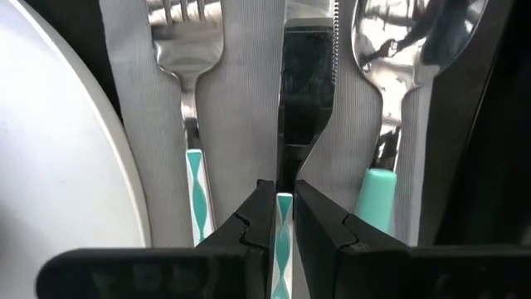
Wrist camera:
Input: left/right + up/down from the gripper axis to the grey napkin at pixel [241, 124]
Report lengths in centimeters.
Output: To line the gripper up with the grey napkin at pixel [241, 124] in its own frame, it should move 2.0 cm to the left and 2.7 cm up.
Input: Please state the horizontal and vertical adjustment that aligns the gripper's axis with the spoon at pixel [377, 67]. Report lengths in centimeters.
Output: The gripper is lined up with the spoon at pixel [377, 67] once it moves 2.7 cm to the right and 5.0 cm up.
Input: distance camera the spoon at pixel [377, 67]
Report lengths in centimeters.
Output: The distance from the camera to the spoon at pixel [377, 67] is 8.9 cm.
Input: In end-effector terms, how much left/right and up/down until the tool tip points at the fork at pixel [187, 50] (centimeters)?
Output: The horizontal and vertical correction to target the fork at pixel [187, 50] is 4.0 cm to the left and 5.5 cm up.
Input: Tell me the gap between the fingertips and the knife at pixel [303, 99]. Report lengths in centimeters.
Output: The straight-line distance between the gripper tips and the knife at pixel [303, 99] is 4.0 cm.
